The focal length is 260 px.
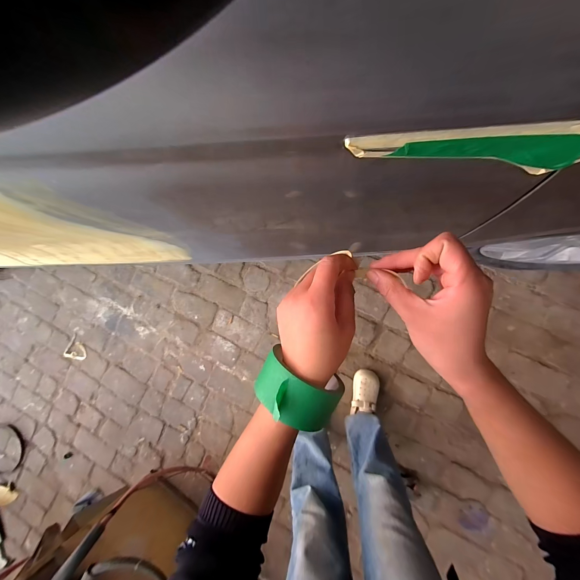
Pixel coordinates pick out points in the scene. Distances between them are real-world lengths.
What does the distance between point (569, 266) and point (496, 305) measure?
249 mm

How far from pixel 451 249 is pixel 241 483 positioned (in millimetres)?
300

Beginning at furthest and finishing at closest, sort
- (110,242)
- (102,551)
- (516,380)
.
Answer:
(516,380) → (102,551) → (110,242)

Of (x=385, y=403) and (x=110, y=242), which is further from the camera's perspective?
(x=385, y=403)

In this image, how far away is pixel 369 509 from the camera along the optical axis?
66.3 cm

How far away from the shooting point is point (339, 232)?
133.2 centimetres

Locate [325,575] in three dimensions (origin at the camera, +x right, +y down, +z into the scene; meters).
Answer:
(0.074, 0.594, 0.551)

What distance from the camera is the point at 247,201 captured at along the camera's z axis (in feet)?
4.024

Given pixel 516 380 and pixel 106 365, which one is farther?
pixel 106 365

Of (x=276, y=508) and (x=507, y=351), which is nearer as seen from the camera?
(x=507, y=351)

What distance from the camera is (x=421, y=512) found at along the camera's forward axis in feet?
3.595

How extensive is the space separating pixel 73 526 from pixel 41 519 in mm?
731

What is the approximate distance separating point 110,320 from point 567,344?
2076mm

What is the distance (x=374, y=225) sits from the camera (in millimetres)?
1279

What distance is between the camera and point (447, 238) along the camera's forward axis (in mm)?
212

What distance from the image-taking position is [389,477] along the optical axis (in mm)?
722

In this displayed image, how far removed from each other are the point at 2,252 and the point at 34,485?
1.543 metres

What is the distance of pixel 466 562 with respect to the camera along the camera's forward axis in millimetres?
1066

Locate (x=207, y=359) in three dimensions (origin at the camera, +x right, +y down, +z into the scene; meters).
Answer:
(-0.399, 0.335, 1.280)

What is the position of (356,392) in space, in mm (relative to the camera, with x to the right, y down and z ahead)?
(274, 424, 1097)

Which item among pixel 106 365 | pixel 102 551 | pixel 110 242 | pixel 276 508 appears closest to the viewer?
pixel 110 242

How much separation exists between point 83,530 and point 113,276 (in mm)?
1040

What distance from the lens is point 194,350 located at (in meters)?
1.304
